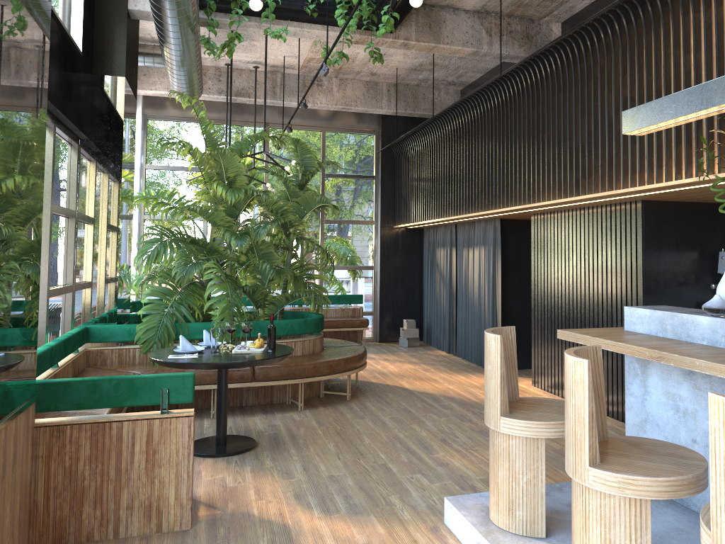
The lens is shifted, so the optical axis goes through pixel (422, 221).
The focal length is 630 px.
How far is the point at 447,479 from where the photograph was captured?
4261mm

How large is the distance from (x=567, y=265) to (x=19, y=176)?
5.17 metres

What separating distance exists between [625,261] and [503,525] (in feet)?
10.6

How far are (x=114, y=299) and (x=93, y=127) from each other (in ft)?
5.56

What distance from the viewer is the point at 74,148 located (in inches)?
236

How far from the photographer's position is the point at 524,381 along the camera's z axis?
7.67 m

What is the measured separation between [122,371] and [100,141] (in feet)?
7.31

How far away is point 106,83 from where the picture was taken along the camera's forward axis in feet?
20.3

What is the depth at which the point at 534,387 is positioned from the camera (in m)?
7.29

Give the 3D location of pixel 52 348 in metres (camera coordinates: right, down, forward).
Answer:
(-2.72, 0.93, 4.61)

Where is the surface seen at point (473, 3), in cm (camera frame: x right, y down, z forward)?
(58, -253, 728)

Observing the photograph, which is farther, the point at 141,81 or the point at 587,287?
the point at 141,81

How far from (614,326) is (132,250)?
24.5ft

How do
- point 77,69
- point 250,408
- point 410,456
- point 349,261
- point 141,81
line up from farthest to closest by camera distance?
point 349,261 > point 141,81 > point 250,408 > point 77,69 > point 410,456

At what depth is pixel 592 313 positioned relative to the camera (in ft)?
20.6

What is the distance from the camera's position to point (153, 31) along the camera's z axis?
27.1ft

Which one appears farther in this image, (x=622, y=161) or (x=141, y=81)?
(x=141, y=81)

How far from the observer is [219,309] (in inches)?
233

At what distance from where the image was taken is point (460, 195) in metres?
8.38

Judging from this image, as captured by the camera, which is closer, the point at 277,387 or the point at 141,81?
the point at 277,387

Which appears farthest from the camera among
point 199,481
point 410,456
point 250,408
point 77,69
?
point 250,408

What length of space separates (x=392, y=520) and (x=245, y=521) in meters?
0.84

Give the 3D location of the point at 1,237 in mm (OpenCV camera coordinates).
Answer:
(-1806, 68, 2699)
